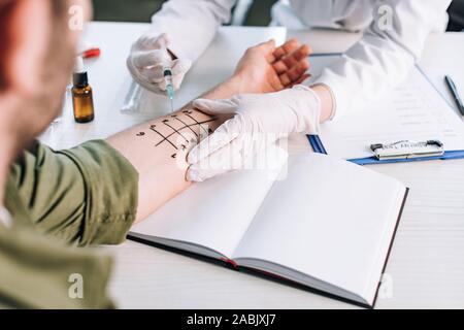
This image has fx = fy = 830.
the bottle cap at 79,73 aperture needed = 17 millimeters.
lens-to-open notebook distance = 863 millimeters.
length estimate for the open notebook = 268 millimeters.
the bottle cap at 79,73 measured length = 38 millimeters.
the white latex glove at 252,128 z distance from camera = 973 millimeters.
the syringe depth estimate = 1056 millimeters.
